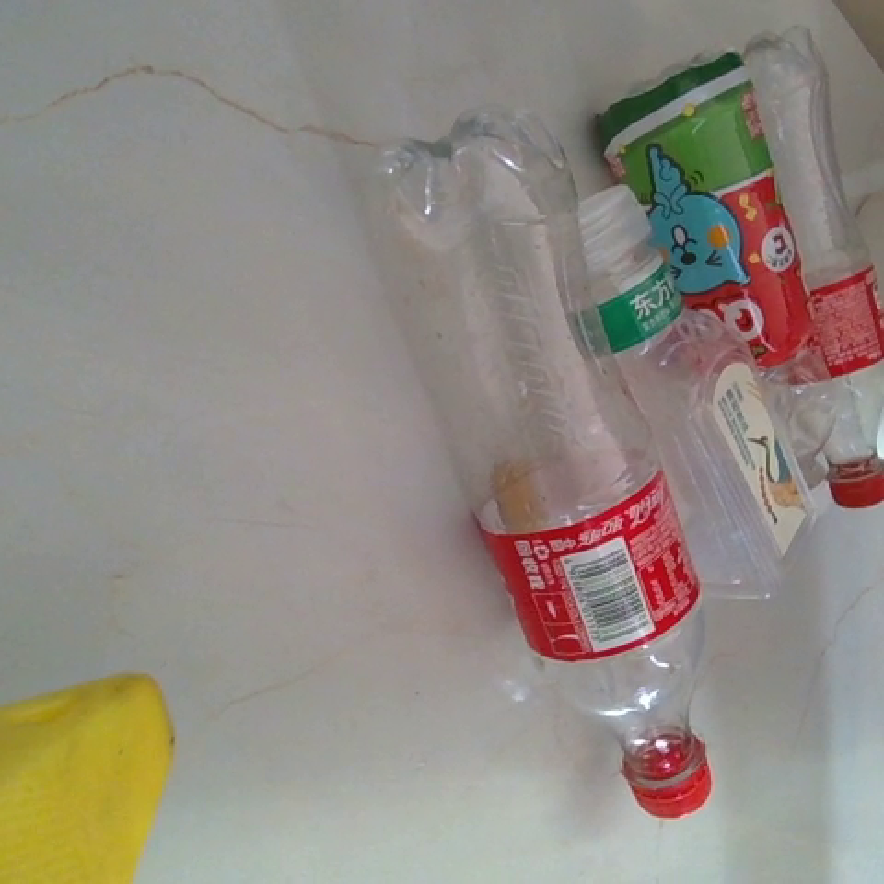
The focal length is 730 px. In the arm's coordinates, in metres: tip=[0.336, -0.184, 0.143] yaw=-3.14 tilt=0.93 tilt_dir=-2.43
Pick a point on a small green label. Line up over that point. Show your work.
Small green label: pixel (645, 308)
Where the gripper would land: (175, 621)
Gap right in the picture ≈ 0.135 m
Gap up in the picture ≈ 0.097 m
Picture right, in the arm's axes = (cos(yaw), sin(yaw)) = (cos(-3.14), sin(-3.14)) = (-1.000, -0.002)
Picture up, in the arm's axes = (-sin(yaw), cos(yaw)) = (0.002, -1.000)
Move = gap right * picture right + gap up * picture up = 0.135 * (-1.000, -0.002) + 0.097 * (0.002, -1.000) = (-0.135, -0.097) m
Goal = tip + move = (0.336, -0.184) + (-0.135, -0.097) = (0.201, -0.281) m
Length of the move = sqrt((-0.135)^2 + (-0.097)^2) = 0.166 m
Already lined up (within 0.02 m)? 0.166 >= 0.02, so no
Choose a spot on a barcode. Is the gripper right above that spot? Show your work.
Barcode: pixel (603, 579)
Where the gripper would land: (175, 621)
Gap right in the picture ≈ 0.101 m
Gap up in the picture ≈ 0.007 m
Picture right, in the arm's axes = (cos(yaw), sin(yaw)) = (cos(-3.14), sin(-3.14)) = (-1.000, -0.002)
Picture up, in the arm's axes = (-sin(yaw), cos(yaw)) = (0.002, -1.000)
Move = gap right * picture right + gap up * picture up = 0.101 * (-1.000, -0.002) + 0.007 * (0.002, -1.000) = (-0.101, -0.007) m
Goal = tip + move = (0.336, -0.184) + (-0.101, -0.007) = (0.235, -0.191) m
Length of the move = sqrt((-0.101)^2 + (-0.007)^2) = 0.101 m
Lined up (within 0.02 m)? 0.101 >= 0.02, so no
